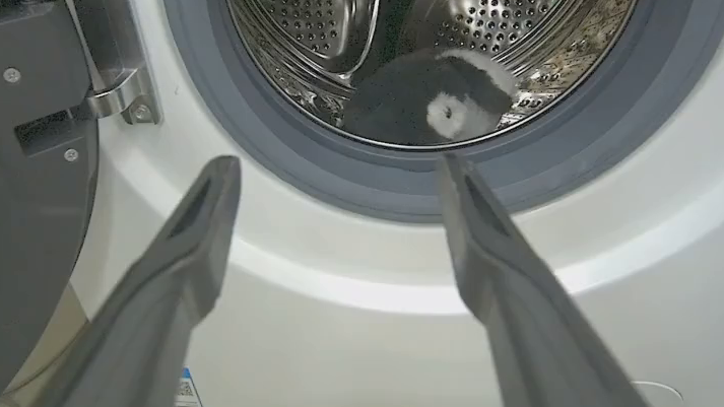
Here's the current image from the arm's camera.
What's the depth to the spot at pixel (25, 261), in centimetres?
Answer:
approx. 30.0 cm
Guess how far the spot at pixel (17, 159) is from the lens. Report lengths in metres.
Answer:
approx. 0.269 m
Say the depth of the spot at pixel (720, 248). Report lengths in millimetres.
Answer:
approx. 369 mm
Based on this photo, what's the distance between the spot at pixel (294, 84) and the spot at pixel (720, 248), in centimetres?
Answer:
approx. 35.7 cm
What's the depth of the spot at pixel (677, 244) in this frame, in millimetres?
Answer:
approx. 371 mm
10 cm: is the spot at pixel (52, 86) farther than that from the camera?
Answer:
yep
